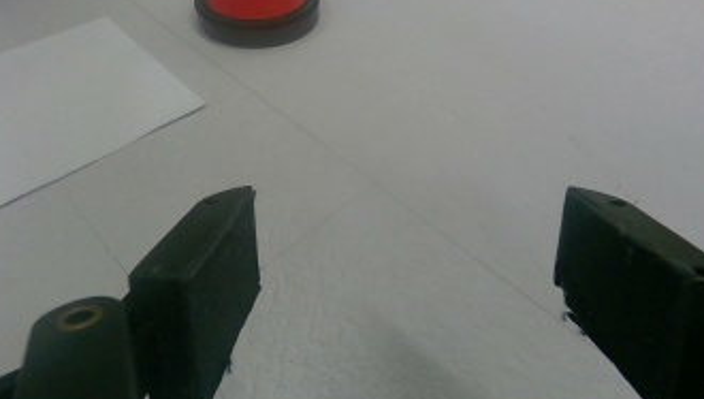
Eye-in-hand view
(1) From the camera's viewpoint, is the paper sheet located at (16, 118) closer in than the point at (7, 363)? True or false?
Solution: False
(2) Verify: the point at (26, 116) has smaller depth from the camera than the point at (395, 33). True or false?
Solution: True
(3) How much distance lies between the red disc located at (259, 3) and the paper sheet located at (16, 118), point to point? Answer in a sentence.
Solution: I'd say 13 cm.
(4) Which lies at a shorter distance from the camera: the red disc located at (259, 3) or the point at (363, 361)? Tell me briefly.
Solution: the point at (363, 361)
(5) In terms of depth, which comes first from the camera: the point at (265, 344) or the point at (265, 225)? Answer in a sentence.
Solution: The point at (265, 344) is closer to the camera.
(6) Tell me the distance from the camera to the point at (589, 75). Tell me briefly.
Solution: 24 cm from the camera.
